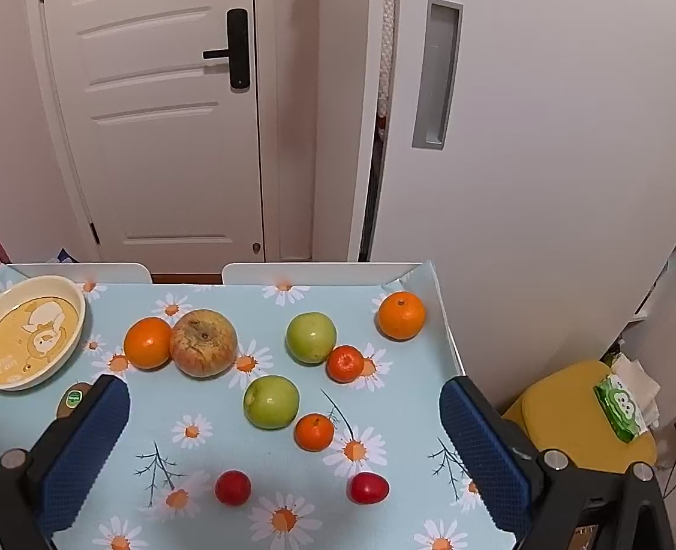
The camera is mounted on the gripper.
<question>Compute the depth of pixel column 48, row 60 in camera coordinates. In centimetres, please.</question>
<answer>approximately 82.3 centimetres</answer>
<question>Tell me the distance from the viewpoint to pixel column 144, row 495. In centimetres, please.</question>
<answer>approximately 25.8 centimetres</answer>
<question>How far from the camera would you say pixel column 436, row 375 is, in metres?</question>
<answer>approximately 0.397 metres</answer>
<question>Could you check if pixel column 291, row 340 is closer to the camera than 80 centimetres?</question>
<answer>yes</answer>
